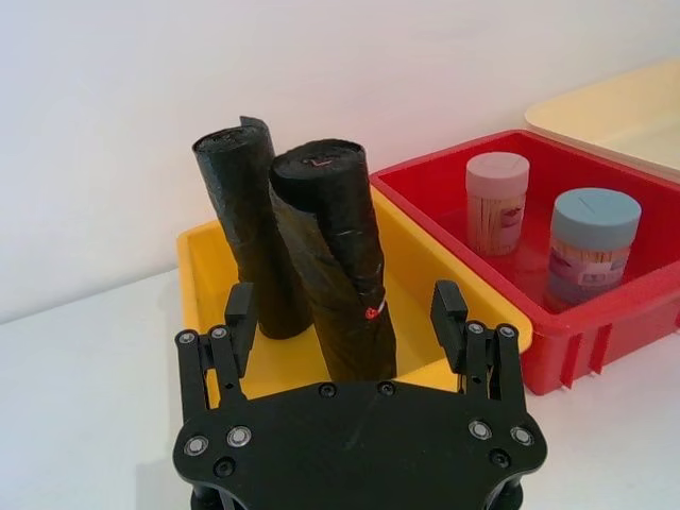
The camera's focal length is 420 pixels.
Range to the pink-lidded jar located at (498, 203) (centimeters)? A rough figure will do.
approximately 37 centimeters
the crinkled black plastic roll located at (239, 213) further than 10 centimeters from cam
yes
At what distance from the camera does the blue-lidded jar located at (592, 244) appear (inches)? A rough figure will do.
approximately 11 inches
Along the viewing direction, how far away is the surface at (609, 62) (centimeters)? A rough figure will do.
approximately 57 centimeters
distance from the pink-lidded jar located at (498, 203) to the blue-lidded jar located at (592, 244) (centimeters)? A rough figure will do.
approximately 10 centimeters
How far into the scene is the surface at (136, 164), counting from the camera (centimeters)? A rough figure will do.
approximately 38 centimeters
